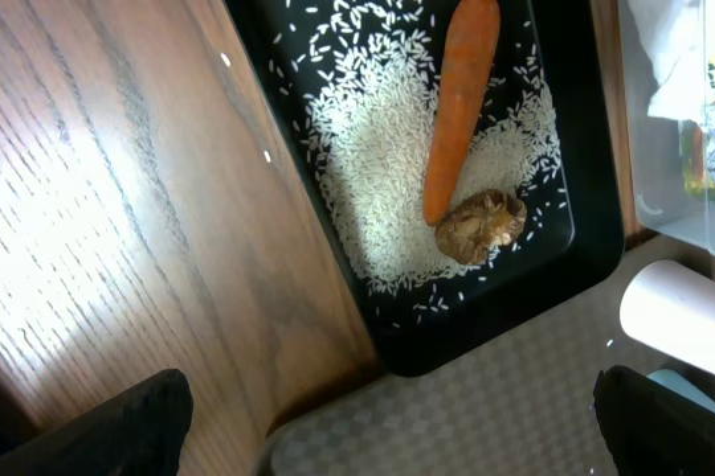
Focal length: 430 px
Check whether the shallow black tray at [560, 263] sits less than 8 inches away from the jaw tips.
A: No
B: Yes
A
In 3D, how far are the fingertips from the carrot?
A: 8.3 inches
B: 84.4 inches
C: 18.0 inches
D: 39.0 inches
A
